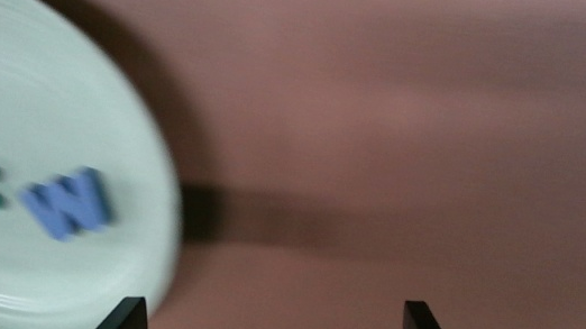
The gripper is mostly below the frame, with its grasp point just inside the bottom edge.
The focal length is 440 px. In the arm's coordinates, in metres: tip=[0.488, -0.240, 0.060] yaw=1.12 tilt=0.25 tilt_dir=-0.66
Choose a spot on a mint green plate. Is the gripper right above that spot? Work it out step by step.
Mint green plate: pixel (36, 104)
Where the gripper would land: (289, 235)
Error right in the image: about -0.117 m
Error up in the image: about 0.072 m
Image right, in the arm's axes = (cos(yaw), sin(yaw)) = (cos(1.12), sin(1.12)) = (0.436, 0.900)
Image up, in the arm's axes = (-sin(yaw), cos(yaw)) = (-0.900, 0.436)
Move = error right * image right + error up * image up = -0.117 * (0.436, 0.900) + 0.072 * (-0.900, 0.436) = (-0.116, -0.074) m
Target = tip + move = (0.488, -0.240) + (-0.116, -0.074) = (0.372, -0.314) m
Length of the move = sqrt((-0.116)^2 + (-0.074)^2) = 0.138 m
Lined up (within 0.02 m)? 0.138 >= 0.02, so no
